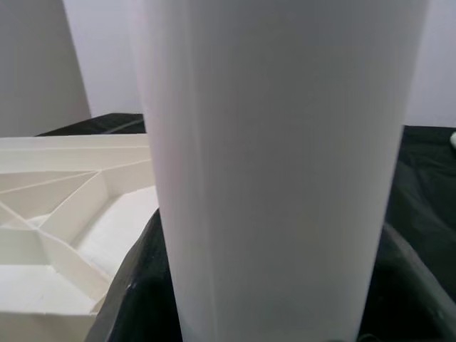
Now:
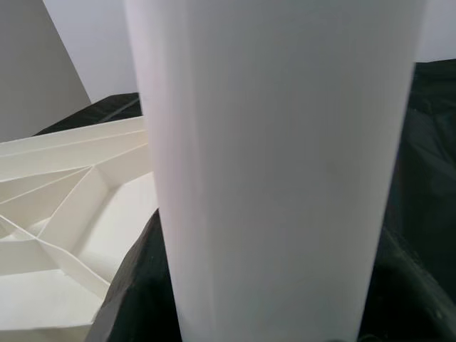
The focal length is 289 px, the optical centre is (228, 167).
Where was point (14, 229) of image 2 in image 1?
[13, 216]
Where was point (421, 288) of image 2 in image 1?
on the gripper
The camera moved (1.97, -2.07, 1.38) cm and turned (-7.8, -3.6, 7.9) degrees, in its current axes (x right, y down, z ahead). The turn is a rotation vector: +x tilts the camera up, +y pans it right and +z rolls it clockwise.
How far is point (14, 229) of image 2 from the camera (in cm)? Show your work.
In image 1: (13, 216)
Lens distortion: small
Without the rotation = (13, 216) rotated by (7.8, 3.6, -7.9) degrees = (49, 201)
Shift in x = 49 - 14 = 35 px
Pixels from centre = 49 - 228 = -179 px
Depth = (focal length · move right - pixels from centre · move ahead) / shift = (289 · 1.97 - (-179) · 1.38) / 35 = (569.33 - (-247.02)) / 35 = 816.35 / 35 = 23.3 cm
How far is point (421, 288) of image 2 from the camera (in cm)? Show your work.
In image 1: it moves with the camera, so can't triangulate
Depth by eye ≈ 5.7 cm
